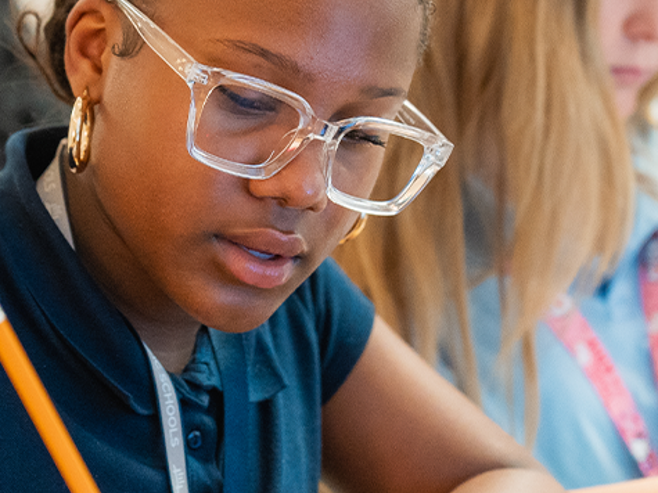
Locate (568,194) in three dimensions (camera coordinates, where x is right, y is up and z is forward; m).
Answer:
(0.23, 0.05, 1.72)

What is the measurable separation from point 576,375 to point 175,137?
810mm

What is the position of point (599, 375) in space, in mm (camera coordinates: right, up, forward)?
(263, -127, 1754)

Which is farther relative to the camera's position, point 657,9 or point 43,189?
point 657,9

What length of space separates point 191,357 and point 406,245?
51 cm

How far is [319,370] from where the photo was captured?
1341mm

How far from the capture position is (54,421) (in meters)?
0.80

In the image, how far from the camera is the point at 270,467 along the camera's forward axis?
1.23m

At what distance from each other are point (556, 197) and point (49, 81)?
60 centimetres

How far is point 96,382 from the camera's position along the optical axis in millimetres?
1139

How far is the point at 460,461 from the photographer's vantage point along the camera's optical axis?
1329 mm

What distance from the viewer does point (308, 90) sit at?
1027 mm

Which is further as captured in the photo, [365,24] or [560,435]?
[560,435]

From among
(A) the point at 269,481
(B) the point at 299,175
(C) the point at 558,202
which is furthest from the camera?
(C) the point at 558,202

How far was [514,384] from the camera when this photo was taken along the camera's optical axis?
5.67 feet

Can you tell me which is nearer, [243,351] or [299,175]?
[299,175]

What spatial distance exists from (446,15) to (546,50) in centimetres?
12

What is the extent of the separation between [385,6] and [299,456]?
37 centimetres

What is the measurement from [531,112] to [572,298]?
196mm

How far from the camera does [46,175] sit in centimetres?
121

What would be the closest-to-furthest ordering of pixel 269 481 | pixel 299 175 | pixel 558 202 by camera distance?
pixel 299 175
pixel 269 481
pixel 558 202

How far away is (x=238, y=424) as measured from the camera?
1.20 metres

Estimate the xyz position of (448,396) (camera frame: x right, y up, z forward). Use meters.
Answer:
(0.09, -0.12, 1.39)
